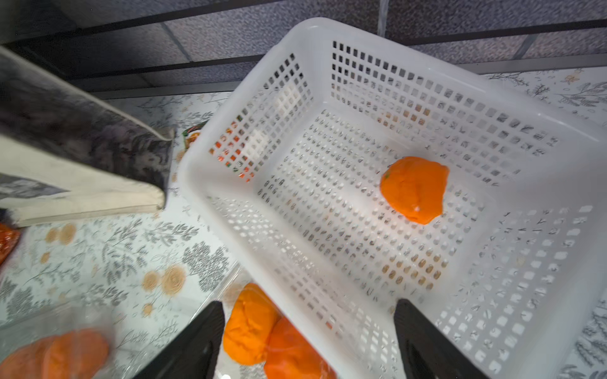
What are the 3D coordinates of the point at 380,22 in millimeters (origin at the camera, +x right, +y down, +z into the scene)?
(107, -226, 305)

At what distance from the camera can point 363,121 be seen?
0.324 metres

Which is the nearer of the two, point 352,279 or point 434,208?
point 434,208

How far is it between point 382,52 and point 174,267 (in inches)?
15.71

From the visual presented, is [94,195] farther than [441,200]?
Yes

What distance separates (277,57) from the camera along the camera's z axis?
27.4 centimetres

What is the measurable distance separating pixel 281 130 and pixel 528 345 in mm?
323

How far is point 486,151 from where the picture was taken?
0.769 feet

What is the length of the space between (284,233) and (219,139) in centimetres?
14.5

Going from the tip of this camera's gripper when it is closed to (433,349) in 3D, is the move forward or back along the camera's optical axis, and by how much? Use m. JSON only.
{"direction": "back", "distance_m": 0.026}

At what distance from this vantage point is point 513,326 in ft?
0.572

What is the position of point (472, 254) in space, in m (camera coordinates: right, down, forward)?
(0.195, 0.069, 0.248)

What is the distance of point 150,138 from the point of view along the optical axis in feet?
1.250

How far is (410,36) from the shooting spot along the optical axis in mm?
316

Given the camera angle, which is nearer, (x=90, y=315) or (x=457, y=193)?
(x=457, y=193)

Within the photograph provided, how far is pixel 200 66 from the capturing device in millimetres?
422

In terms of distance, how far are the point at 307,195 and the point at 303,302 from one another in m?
0.152

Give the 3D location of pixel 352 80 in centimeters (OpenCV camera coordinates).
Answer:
(6.5, -14.3, 29.4)

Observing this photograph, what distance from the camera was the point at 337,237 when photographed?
28.8 cm

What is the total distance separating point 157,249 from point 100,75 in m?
0.427

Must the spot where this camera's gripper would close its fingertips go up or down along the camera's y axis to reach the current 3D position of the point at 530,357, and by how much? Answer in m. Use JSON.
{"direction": "down", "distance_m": 0.052}

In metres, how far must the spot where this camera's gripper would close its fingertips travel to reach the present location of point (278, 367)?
0.153

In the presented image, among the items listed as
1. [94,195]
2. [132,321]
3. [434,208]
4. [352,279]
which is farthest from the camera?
[94,195]

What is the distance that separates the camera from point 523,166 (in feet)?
0.730

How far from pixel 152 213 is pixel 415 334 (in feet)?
1.387

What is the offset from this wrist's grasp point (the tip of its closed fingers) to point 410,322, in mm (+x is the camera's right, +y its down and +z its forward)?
(41, -1, -10)

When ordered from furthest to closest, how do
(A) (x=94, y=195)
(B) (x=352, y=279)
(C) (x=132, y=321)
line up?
1. (A) (x=94, y=195)
2. (C) (x=132, y=321)
3. (B) (x=352, y=279)
